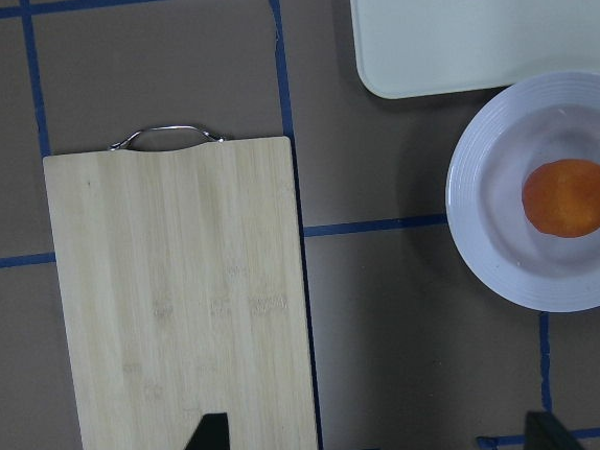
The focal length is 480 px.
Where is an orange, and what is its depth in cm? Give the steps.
Location: (568, 192)
Endpoints: (568, 159), (568, 237)
Apparent span = 237 - 159 = 78 px
Real span ≈ 6.8 cm
Depth = focal length * real span / apparent span = 480 * 6.8 / 78 = 41.8 cm
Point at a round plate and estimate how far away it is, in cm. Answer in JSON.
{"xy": [549, 118], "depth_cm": 45.3}
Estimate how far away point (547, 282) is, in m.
0.464
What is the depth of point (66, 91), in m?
0.474
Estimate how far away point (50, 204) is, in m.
0.475
